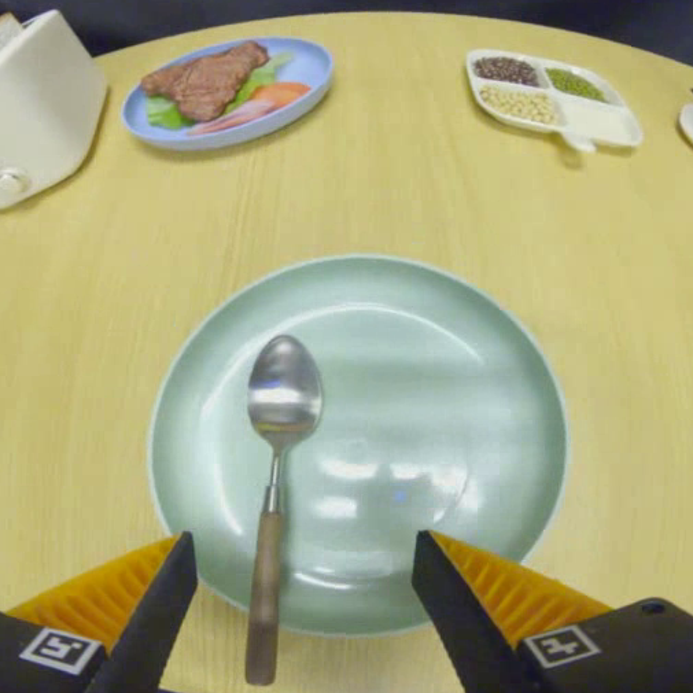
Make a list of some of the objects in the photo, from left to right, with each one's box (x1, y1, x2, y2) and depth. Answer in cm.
1. blue oval plate: [121, 37, 333, 151], 34.7 cm
2. brown steak: [141, 41, 269, 122], 32.7 cm
3. green plate: [150, 255, 568, 635], 22.0 cm
4. metal spoon: [246, 335, 322, 685], 23.0 cm
5. white divided tray: [465, 49, 644, 152], 27.8 cm

